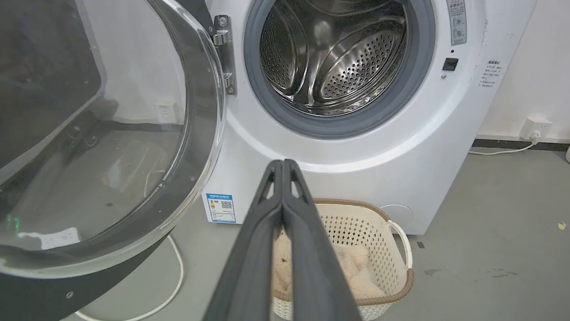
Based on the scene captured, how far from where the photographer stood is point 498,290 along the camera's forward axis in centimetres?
57.0

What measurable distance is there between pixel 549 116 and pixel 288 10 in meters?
1.222

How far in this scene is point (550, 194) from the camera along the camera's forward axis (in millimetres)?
831

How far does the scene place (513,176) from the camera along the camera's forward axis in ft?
3.007

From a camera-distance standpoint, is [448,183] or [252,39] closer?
[252,39]

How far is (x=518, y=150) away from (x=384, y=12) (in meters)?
0.981

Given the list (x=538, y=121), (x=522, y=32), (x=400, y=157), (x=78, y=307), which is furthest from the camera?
(x=538, y=121)

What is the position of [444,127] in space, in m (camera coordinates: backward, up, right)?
(-0.470, 0.065, 0.318)

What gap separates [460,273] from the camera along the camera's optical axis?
60.8 cm

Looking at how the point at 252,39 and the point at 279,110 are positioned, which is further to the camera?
the point at 279,110

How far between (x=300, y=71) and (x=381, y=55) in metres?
0.261

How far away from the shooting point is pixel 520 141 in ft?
3.414

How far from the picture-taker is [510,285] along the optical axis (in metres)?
0.577

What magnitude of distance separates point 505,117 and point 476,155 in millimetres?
205

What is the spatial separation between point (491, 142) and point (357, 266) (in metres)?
0.970

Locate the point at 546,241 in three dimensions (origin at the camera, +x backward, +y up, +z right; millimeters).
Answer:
(-674, -243, 780)

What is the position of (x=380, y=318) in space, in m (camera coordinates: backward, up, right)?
(-0.526, -0.346, 0.209)

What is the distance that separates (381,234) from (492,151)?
88.5 centimetres

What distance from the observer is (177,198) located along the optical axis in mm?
319

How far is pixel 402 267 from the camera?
469 mm

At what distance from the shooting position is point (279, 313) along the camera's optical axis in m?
0.471

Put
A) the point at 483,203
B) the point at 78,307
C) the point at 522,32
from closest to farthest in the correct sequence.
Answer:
the point at 78,307, the point at 522,32, the point at 483,203
